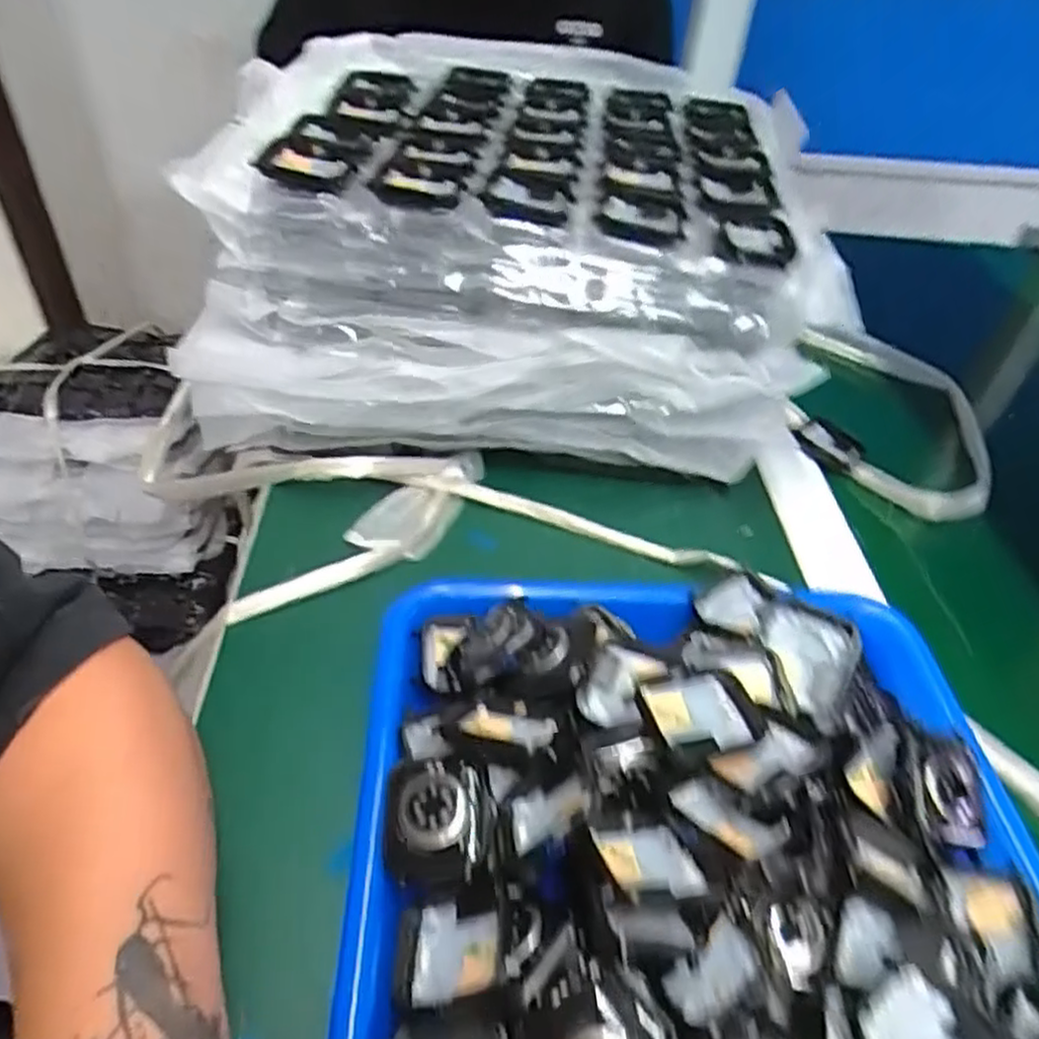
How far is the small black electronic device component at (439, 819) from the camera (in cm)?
26.4
